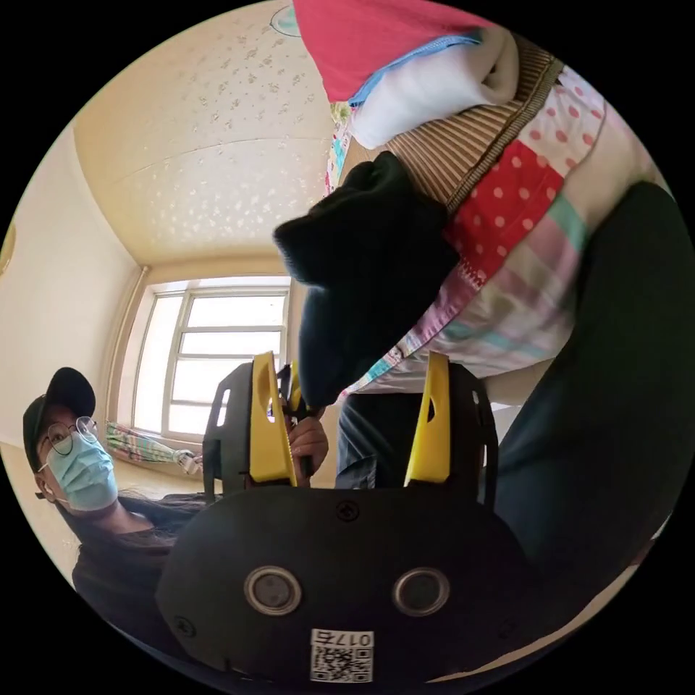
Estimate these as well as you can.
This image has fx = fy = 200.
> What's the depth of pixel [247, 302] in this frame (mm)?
2594 millimetres
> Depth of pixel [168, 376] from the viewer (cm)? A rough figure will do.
203 centimetres
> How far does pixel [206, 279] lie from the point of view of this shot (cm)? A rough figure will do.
228 centimetres
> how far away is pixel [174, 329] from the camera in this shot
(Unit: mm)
2225 millimetres
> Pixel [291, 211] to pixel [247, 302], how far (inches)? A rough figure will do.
53 inches
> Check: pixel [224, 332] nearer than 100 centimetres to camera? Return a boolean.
False
